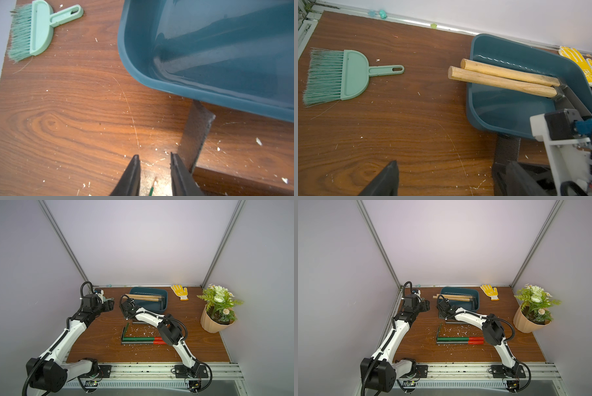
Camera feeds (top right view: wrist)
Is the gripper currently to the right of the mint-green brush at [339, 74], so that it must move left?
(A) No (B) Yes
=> B
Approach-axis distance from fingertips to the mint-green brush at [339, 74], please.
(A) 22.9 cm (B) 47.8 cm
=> A
